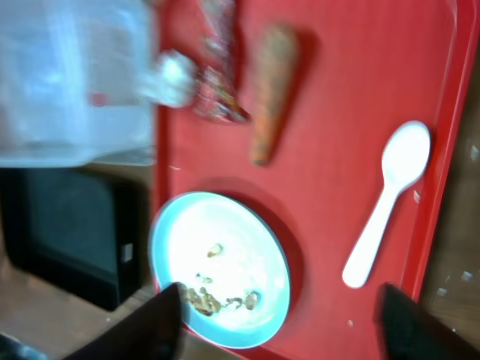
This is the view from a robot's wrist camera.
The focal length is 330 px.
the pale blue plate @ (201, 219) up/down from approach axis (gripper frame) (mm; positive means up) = -122
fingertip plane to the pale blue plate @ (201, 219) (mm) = 242
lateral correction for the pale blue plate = left
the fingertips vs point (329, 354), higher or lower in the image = higher
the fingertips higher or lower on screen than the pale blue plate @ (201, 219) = lower
